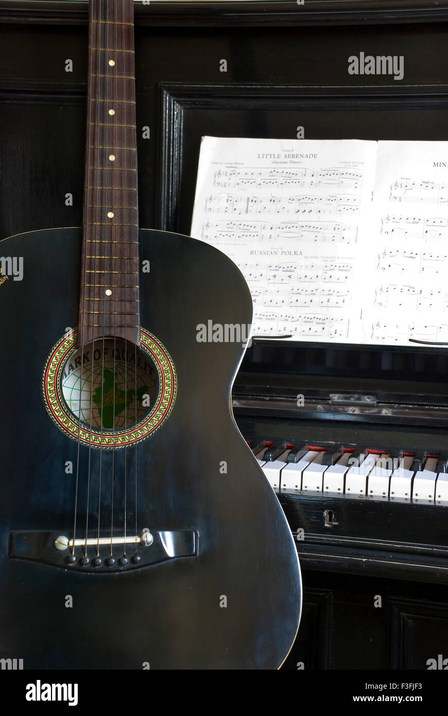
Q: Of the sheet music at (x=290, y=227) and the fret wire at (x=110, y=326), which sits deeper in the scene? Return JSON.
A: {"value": "sheet music"}
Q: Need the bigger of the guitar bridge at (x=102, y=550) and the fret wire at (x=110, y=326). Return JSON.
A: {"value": "guitar bridge"}
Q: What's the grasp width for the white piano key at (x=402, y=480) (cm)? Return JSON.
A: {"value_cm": 2.2}
